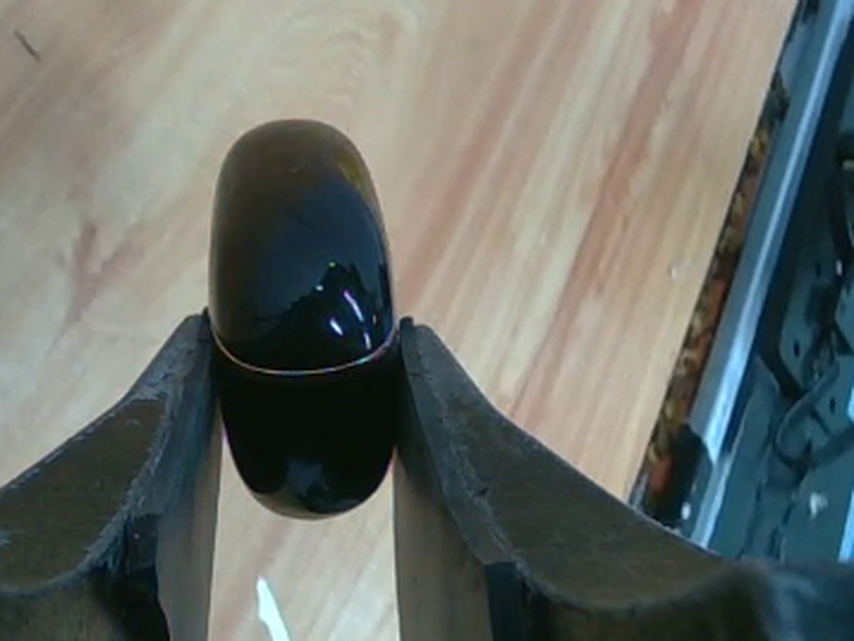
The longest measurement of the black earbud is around 5.3cm.
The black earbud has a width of 2.2cm.
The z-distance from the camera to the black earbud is 11.9cm.
